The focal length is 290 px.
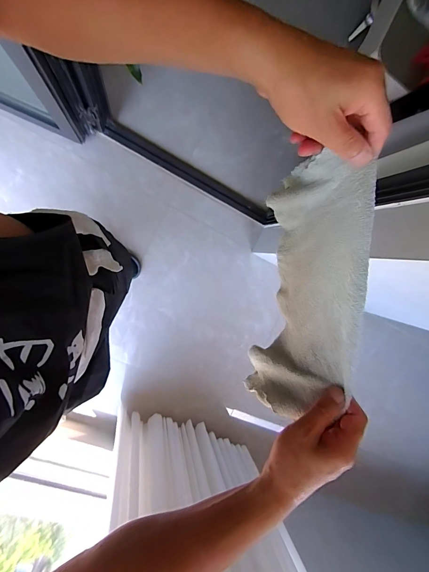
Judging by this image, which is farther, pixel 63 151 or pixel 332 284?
pixel 63 151

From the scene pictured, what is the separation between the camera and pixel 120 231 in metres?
1.434

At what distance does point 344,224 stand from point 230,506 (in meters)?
0.316

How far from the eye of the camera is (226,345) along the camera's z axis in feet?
5.129

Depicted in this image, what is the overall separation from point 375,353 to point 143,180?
172.1 centimetres

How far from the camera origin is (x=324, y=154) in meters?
0.291

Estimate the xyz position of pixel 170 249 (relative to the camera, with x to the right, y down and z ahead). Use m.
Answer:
(-0.225, -0.189, 1.487)

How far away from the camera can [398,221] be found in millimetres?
707

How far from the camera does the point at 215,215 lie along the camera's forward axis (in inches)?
58.29

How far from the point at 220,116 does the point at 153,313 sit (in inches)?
39.53

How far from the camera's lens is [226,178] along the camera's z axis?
147.8 cm

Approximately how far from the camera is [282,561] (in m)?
1.138

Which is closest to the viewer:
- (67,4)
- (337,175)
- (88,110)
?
(67,4)

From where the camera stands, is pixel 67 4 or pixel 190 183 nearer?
pixel 67 4

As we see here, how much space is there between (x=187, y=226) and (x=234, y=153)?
428 millimetres

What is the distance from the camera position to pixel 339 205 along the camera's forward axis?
308 mm

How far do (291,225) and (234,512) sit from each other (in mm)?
342

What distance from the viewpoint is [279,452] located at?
0.993ft

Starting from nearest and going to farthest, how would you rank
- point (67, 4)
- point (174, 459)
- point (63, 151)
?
1. point (67, 4)
2. point (63, 151)
3. point (174, 459)

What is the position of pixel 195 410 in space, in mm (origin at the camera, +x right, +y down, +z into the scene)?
(-102, 683, 1588)

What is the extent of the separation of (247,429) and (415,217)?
1.363m

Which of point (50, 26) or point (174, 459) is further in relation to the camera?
point (174, 459)

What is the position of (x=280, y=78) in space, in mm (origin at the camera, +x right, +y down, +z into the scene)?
(48, -153, 214)
